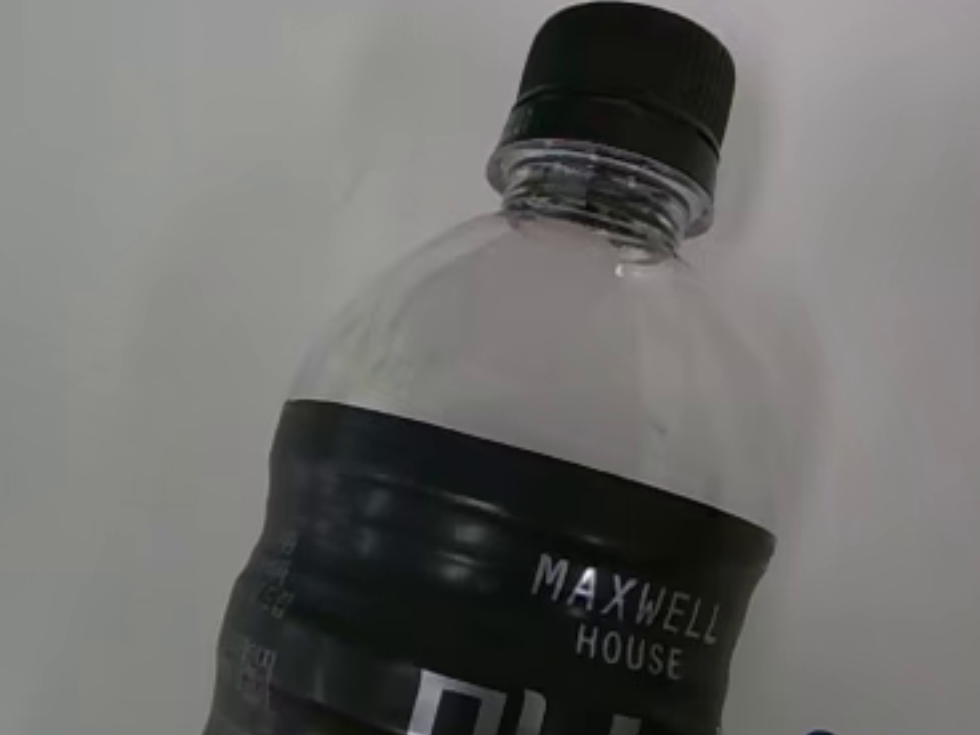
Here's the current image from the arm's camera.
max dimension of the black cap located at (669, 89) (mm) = 28
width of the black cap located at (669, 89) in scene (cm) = 2
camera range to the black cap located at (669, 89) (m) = 0.14
